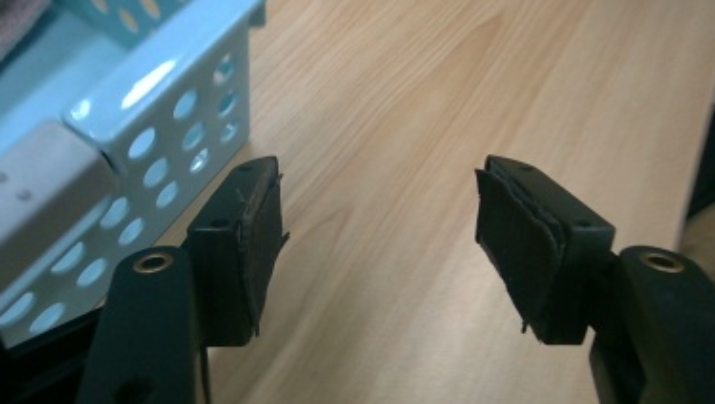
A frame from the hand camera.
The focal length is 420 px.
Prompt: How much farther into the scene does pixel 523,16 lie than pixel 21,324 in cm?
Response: Around 13.6 cm deeper.

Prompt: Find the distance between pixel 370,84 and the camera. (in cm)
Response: It's 18.9 cm away.

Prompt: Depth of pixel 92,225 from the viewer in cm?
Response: 10.0 cm from the camera.

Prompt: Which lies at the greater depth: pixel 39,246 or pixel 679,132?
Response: Pixel 679,132 is the farther one.

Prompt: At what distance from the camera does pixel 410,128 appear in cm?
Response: Depth: 18.2 cm.

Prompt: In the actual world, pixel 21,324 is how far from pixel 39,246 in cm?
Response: ~4.1 cm

